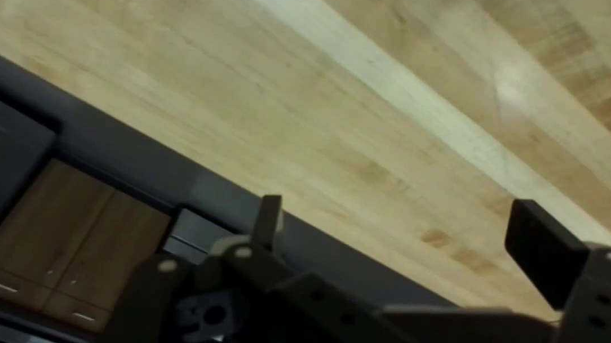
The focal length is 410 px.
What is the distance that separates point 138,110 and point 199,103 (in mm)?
55

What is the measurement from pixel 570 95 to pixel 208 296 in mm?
227

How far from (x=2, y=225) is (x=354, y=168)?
210.9cm

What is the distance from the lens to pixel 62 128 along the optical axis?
1946 mm

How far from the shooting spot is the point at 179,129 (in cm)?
32.9

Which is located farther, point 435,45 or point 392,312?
point 435,45

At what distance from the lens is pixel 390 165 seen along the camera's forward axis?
0.313 m

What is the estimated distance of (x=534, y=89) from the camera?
0.232 metres

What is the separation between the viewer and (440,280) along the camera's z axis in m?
0.446

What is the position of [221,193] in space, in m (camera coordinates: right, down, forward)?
(-0.420, 0.110, 2.091)

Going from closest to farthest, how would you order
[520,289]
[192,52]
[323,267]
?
1. [192,52]
2. [520,289]
3. [323,267]

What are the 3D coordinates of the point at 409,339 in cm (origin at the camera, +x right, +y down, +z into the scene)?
(1.9, 3.1, 7.4)

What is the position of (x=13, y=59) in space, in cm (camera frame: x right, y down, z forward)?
(-21.0, -8.0, 30.6)

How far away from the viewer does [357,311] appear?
0.277 ft

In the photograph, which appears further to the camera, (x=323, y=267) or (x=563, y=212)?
(x=323, y=267)

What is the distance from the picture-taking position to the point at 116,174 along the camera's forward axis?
216.7 cm

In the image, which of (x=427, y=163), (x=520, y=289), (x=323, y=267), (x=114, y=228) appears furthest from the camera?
(x=323, y=267)

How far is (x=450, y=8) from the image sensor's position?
0.680ft

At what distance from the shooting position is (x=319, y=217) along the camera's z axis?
39.4 centimetres

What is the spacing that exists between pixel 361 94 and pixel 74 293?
215.1cm

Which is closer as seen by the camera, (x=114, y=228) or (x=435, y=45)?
(x=435, y=45)

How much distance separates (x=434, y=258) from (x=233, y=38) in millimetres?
288

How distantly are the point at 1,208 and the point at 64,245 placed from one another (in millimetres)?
362
